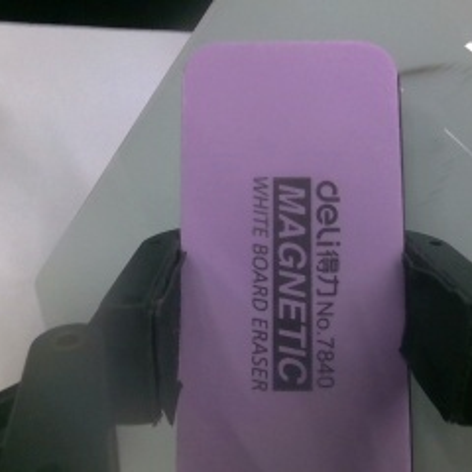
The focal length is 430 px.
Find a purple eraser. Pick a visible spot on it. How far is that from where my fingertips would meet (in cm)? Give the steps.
Where the fingertips would meet: pixel (284, 260), depth ≈ 11.2 cm
Purple eraser: pixel (294, 372), depth ≈ 8.1 cm
Forward = object depth - fingertip depth = 8.1 - 11.2 = -3.1 cm
Right of the fingertips ≈ -0.1 cm
Down from the fingertips ≈ 1.9 cm
Distance = √(forward² + right² + down²) = √((-3.1)² + (-0.1)² + 1.9²) = 3.6 cm
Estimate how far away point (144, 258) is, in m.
0.084
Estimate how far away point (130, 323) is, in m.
0.067
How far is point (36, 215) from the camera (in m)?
0.286
